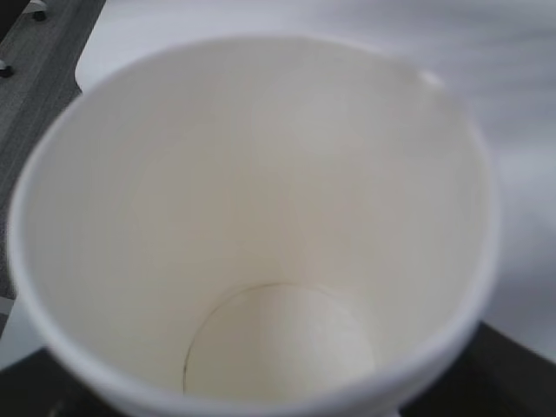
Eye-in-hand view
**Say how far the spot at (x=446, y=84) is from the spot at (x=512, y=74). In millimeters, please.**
40mm

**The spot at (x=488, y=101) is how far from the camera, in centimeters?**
25.6cm

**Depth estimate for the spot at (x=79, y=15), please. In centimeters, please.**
178.9cm

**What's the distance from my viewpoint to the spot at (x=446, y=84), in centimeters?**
27.1cm

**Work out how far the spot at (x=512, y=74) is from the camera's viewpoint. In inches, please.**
10.6in

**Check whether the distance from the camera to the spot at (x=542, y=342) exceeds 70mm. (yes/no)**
yes

